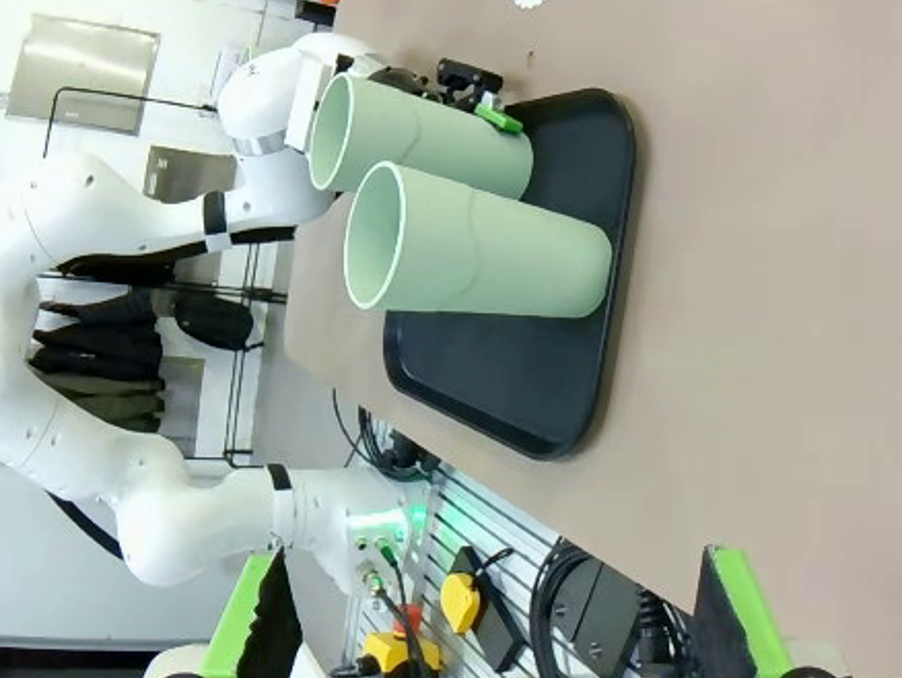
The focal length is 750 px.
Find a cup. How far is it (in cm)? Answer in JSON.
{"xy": [435, 244], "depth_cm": 40.5}
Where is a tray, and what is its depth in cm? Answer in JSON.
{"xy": [517, 378], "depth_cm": 56.9}
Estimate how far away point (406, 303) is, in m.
0.426
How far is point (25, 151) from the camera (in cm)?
356.0
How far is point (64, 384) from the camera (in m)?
3.543
